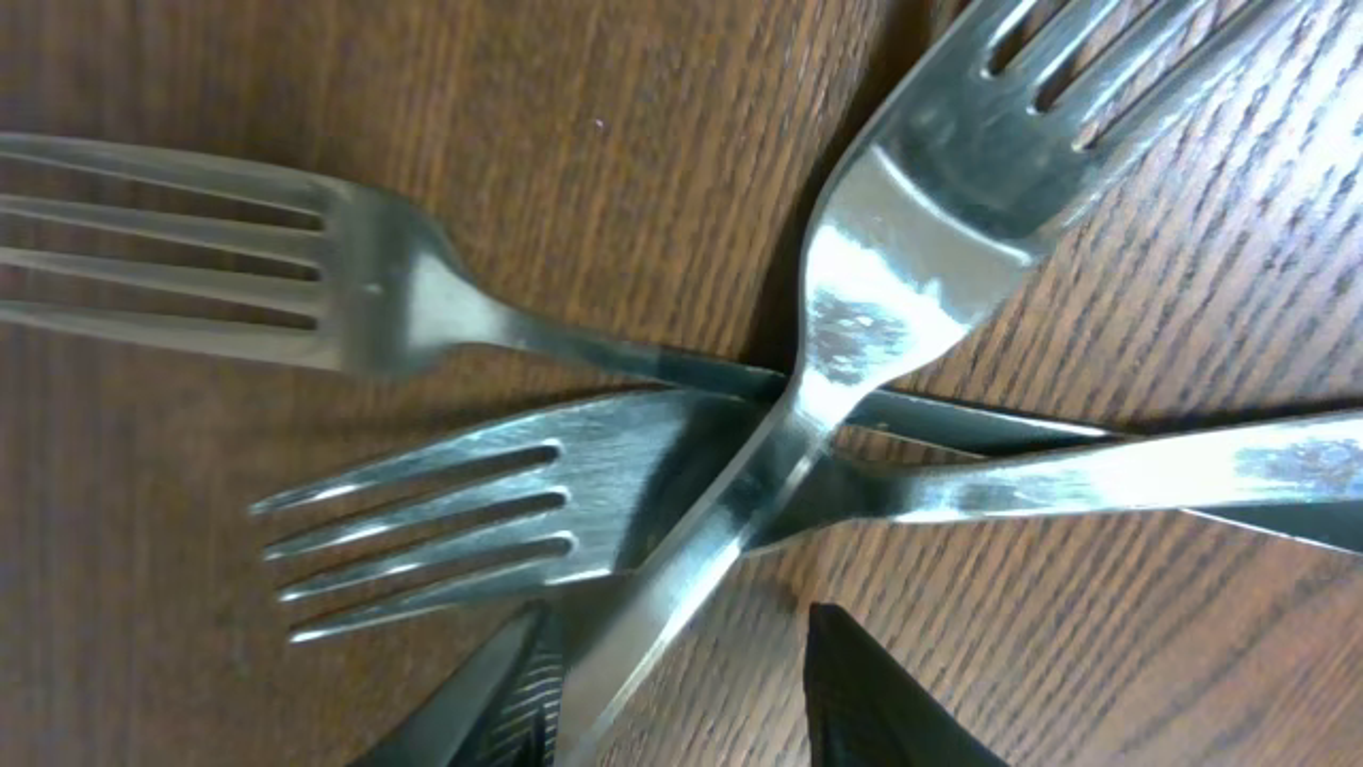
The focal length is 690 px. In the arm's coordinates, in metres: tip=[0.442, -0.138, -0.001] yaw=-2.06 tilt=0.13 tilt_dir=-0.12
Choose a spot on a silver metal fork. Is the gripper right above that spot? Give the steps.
Silver metal fork: at (618, 457)
Where the gripper would land: (675, 618)
Error right in the image ≈ -0.008 m
Error up in the image ≈ 0.024 m
Image right, in the arm's axes = (cos(yaw), sin(yaw)) = (cos(-2.06), sin(-2.06)) = (-0.470, -0.883)
Image up, in the arm's axes = (-sin(yaw), cos(yaw)) = (0.883, -0.470)
Move = error right × image right + error up × image up = -0.008 × (-0.470, -0.883) + 0.024 × (0.883, -0.470) = (0.025, -0.004) m
Goal = tip + move = (0.442, -0.138) + (0.025, -0.004) = (0.467, -0.142) m
Distance to move = √(0.025² + (-0.004)²) = 0.025 m
Lined up (within 0.02 m)? 0.025 ≥ 0.02, so no
